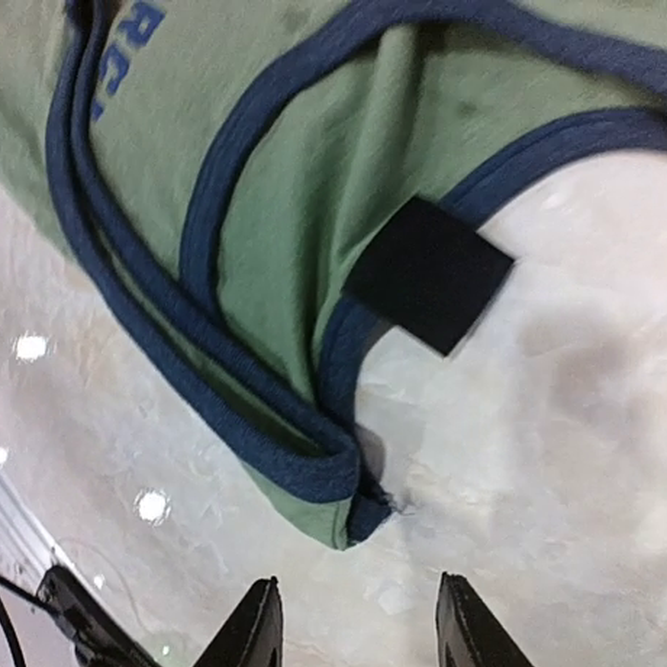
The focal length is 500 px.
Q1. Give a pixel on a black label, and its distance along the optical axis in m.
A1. (427,273), 0.151 m

